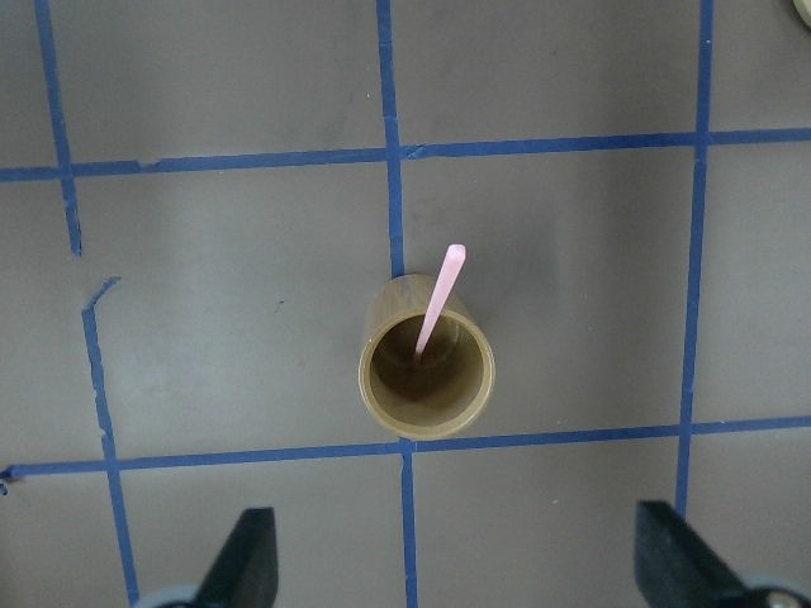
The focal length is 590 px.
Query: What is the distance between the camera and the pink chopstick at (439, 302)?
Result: Roughly 31.1 centimetres.
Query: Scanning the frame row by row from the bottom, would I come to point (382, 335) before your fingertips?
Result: No.
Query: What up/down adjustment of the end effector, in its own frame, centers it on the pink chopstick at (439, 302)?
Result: 4.2 centimetres up.
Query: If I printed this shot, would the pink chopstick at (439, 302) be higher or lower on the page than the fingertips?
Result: Higher.
